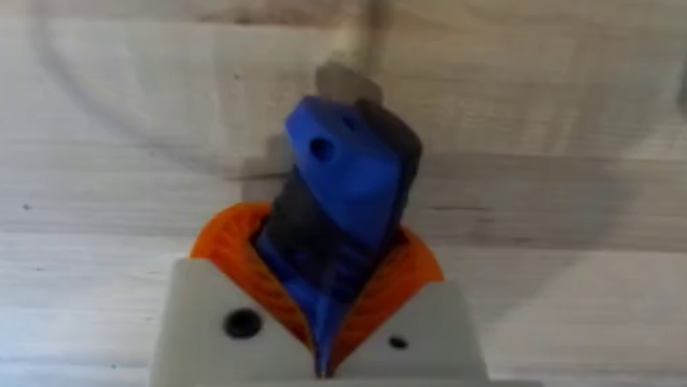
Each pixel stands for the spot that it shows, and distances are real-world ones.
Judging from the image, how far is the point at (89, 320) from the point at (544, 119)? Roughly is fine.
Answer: 23 centimeters
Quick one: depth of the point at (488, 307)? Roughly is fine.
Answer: 24 centimeters
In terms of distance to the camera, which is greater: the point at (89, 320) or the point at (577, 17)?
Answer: The point at (89, 320)
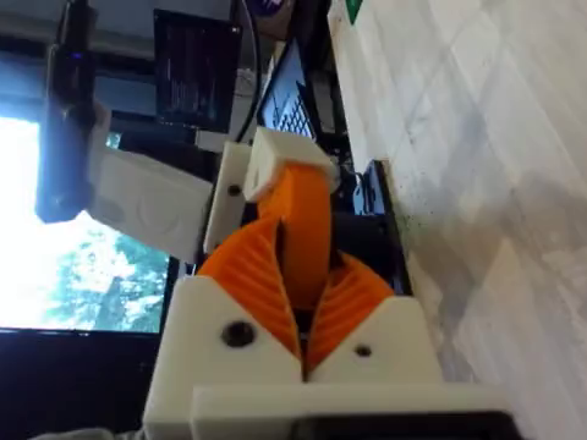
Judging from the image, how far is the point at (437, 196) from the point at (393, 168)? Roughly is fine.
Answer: 10 centimeters
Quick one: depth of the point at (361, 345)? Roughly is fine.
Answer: 14 centimeters
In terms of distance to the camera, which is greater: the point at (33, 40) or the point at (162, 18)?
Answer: The point at (33, 40)
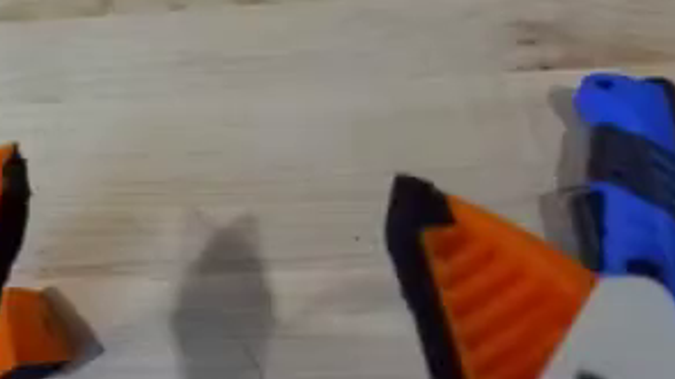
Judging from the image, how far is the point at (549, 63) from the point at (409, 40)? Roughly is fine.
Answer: 7 centimeters
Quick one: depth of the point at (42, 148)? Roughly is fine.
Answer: 41 centimeters
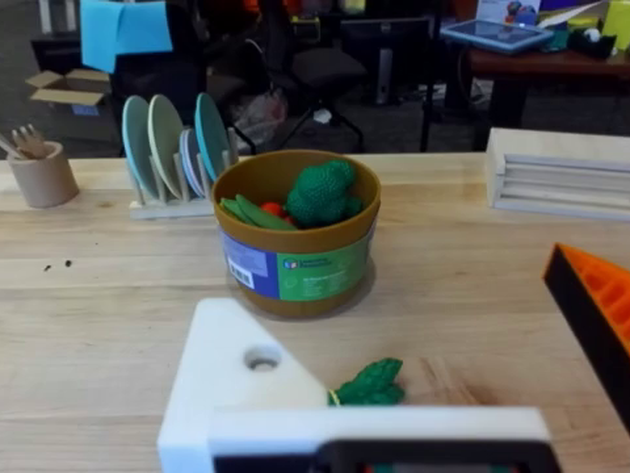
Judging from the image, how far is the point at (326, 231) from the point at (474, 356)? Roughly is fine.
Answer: 15 centimeters
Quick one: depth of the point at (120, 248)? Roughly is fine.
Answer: 50 centimeters
